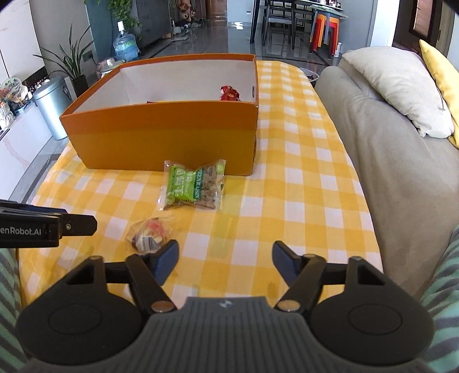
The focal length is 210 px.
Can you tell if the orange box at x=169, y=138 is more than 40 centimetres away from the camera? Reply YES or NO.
NO
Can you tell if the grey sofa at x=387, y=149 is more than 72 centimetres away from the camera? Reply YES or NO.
NO
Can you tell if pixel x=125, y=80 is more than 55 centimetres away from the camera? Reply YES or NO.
NO
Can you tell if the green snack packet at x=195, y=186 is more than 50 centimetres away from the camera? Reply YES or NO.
NO
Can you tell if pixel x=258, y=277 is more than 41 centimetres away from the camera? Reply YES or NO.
NO
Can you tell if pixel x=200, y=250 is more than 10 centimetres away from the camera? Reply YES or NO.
YES
